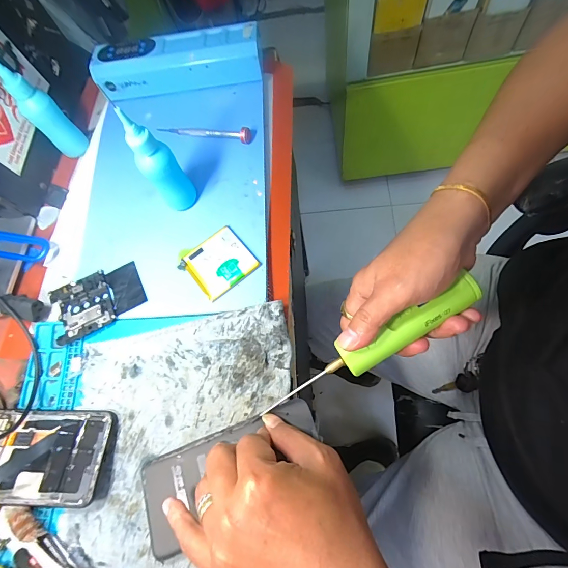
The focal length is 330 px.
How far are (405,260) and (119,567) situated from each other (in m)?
0.33

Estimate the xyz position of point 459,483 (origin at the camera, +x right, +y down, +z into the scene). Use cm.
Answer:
(23.4, 26.5, 43.3)

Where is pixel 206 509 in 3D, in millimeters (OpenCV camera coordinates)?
(-51, 149, 216)

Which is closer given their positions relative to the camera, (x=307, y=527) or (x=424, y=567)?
(x=307, y=527)

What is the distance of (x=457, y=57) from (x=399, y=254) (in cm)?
89.3

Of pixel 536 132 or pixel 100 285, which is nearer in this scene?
pixel 536 132

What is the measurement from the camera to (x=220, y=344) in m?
0.30

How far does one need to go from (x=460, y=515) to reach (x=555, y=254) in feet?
1.15

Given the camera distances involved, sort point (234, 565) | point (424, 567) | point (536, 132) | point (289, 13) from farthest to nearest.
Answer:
point (289, 13) > point (424, 567) > point (536, 132) > point (234, 565)

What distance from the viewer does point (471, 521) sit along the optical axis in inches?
15.97

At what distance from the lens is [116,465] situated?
287mm

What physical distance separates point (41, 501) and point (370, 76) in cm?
105.8

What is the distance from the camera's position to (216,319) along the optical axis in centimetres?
30.9

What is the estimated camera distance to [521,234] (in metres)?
0.51

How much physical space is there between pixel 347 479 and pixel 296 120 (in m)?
1.44

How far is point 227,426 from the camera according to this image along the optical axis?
28.6 cm

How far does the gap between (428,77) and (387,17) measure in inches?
7.21

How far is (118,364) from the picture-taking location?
315 millimetres

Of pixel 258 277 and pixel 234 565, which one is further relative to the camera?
pixel 258 277

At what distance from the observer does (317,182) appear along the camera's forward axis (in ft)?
4.22

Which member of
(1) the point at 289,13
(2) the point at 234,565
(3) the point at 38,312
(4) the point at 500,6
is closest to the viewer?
(2) the point at 234,565

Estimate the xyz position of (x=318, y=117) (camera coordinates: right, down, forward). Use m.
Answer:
(0.152, -0.729, 1.427)

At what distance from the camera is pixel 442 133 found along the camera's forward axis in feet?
3.51
